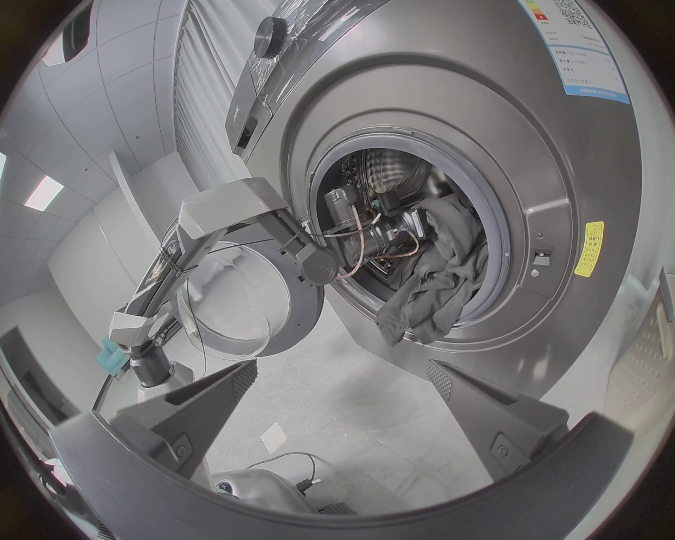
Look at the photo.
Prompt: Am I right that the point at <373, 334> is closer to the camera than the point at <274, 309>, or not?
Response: No.

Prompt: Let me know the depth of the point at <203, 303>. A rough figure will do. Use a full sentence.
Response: The z-distance from the camera to the point at <203, 303> is 0.40 m.

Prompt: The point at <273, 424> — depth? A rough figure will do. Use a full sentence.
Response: The point at <273, 424> has a depth from the camera of 0.53 m.

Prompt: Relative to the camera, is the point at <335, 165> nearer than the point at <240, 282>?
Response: Yes.

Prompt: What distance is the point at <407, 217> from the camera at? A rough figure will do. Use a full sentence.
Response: Seen from the camera, the point at <407, 217> lies at a depth of 0.29 m.

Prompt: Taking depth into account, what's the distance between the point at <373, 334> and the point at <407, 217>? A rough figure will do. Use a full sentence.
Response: Measured point to point, the point at <373, 334> and the point at <407, 217> are 0.35 m apart.

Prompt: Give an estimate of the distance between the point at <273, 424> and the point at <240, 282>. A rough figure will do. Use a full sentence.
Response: As the crow flies, the point at <273, 424> to the point at <240, 282> is 0.57 m.

